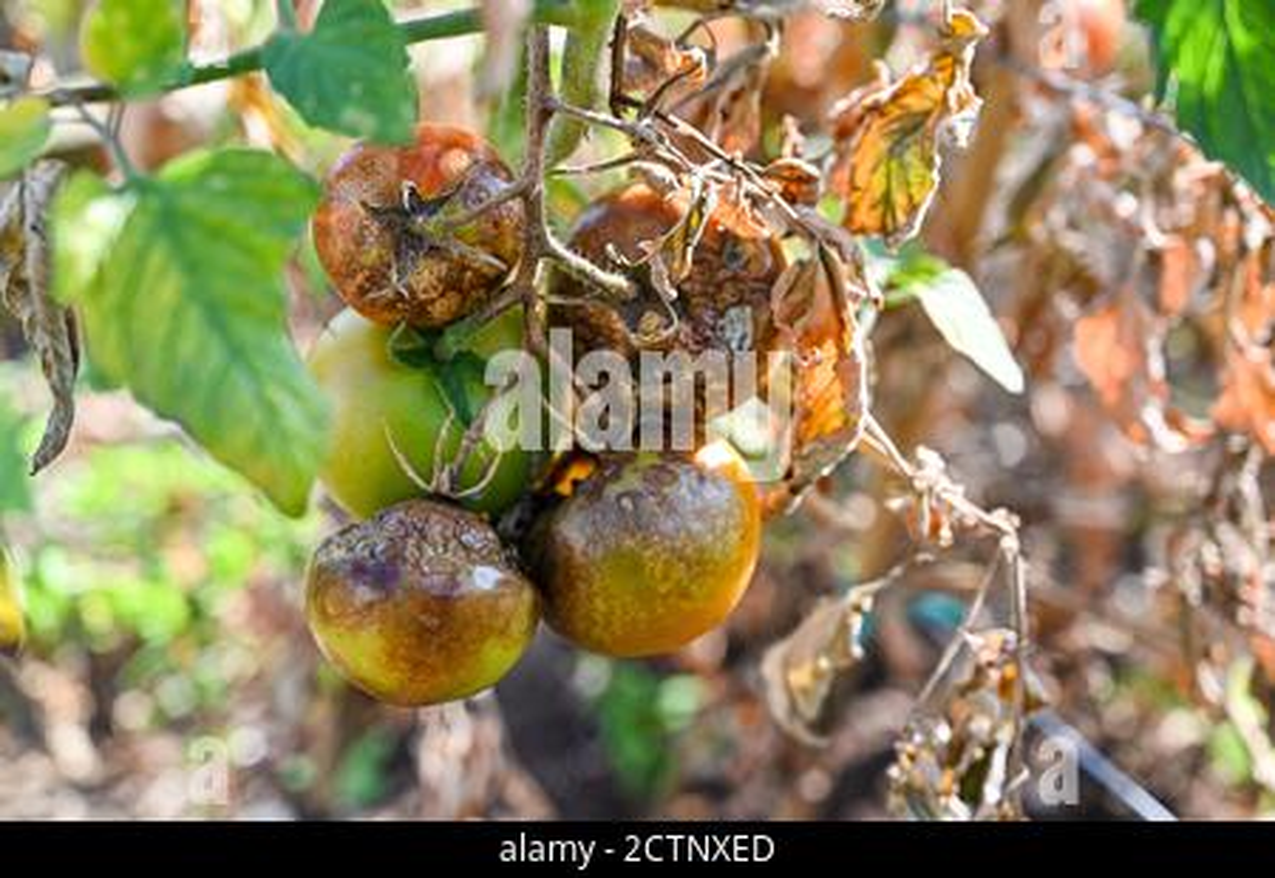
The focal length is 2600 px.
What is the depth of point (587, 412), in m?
0.696
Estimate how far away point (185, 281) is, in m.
0.547
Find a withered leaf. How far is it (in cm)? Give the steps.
Pixel: (817, 372)
Endpoints: (789, 508), (823, 244)
Size in pixels = sqrt((823 - 789)^2 + (508 - 244)^2) = 266 px
Actual size ≈ 7.2 cm
Distance = focal length * actual size / size in pixels = 2600 * 7.2 / 266 = 70.4 cm
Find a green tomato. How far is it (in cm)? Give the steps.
Pixel: (409, 420)
Endpoints: (310, 361), (525, 488)
Size in pixels = sqrt((525 - 310)^2 + (488 - 361)^2) = 250 px
Actual size ≈ 6.6 cm
Distance = focal length * actual size / size in pixels = 2600 * 6.6 / 250 = 68.6 cm
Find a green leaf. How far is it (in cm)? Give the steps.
Pixel: (202, 307)
Endpoints: (143, 182), (296, 514)
Size in pixels = sqrt((296 - 143)^2 + (514 - 182)^2) = 366 px
Actual size ≈ 7.7 cm
Distance = focal length * actual size / size in pixels = 2600 * 7.7 / 366 = 54.7 cm
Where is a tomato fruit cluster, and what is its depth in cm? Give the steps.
Pixel: (420, 420)
Endpoints: (432, 126), (522, 652)
Size in pixels = sqrt((522 - 432)^2 + (652 - 126)^2) = 534 px
Actual size ≈ 14.0 cm
Distance = focal length * actual size / size in pixels = 2600 * 14.0 / 534 = 68.2 cm
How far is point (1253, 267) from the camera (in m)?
0.917
